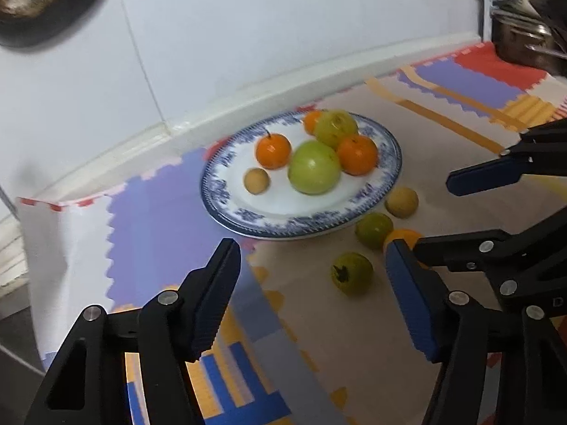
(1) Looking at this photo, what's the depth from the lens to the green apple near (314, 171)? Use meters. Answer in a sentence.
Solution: Looking through the camera, the green apple near (314, 171) is about 0.249 m away.
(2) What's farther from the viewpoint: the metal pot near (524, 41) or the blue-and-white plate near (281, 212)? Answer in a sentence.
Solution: Between the metal pot near (524, 41) and the blue-and-white plate near (281, 212), the object deeper in the scene is the metal pot.
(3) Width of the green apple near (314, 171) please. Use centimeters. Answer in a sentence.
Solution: The width across the green apple near (314, 171) works out to 4.9 cm.
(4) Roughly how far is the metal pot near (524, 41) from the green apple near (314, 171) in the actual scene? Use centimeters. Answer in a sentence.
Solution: The straight-line distance between the metal pot near (524, 41) and the green apple near (314, 171) is 58.6 cm.
